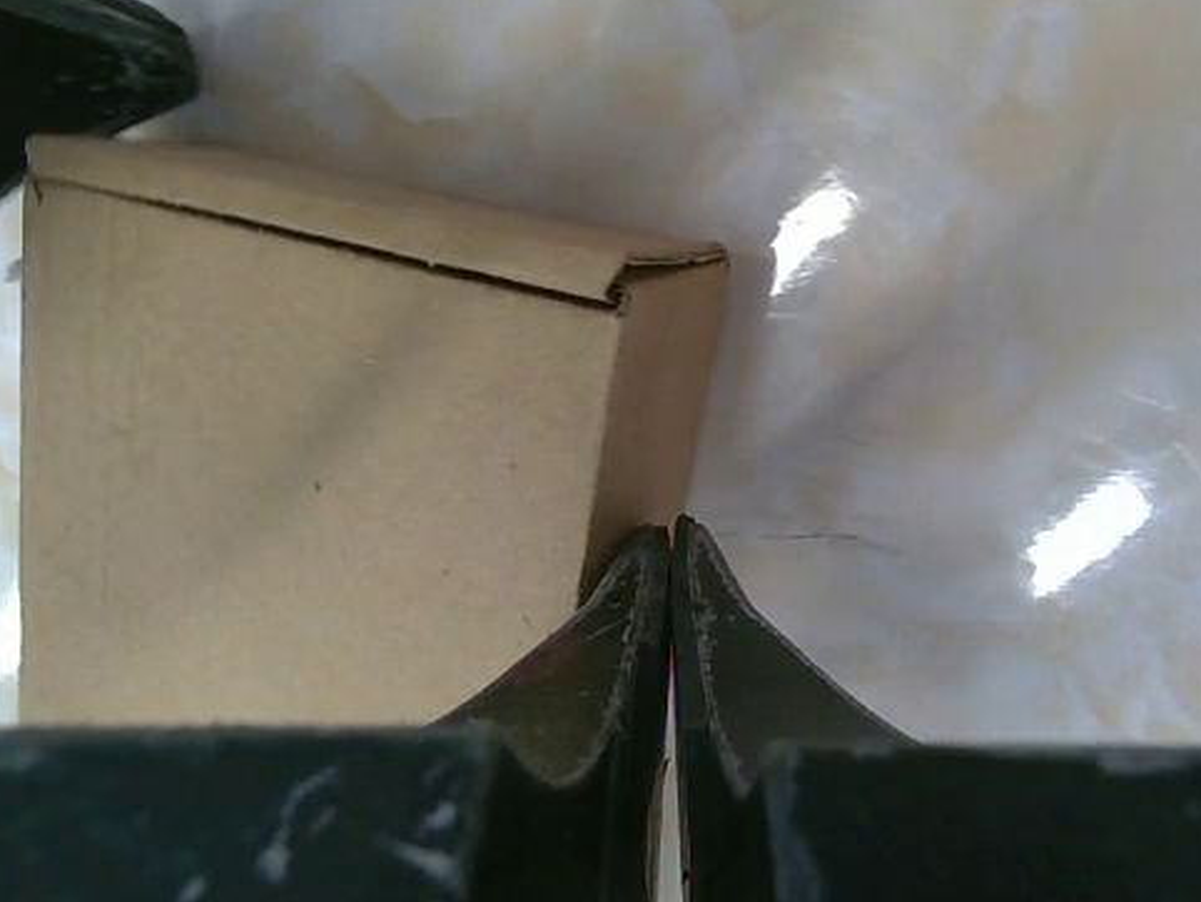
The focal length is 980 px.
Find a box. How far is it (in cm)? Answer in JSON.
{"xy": [345, 424], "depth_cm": 13.2}
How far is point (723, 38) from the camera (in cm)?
15.8
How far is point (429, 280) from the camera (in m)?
0.12
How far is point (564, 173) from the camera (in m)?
0.17
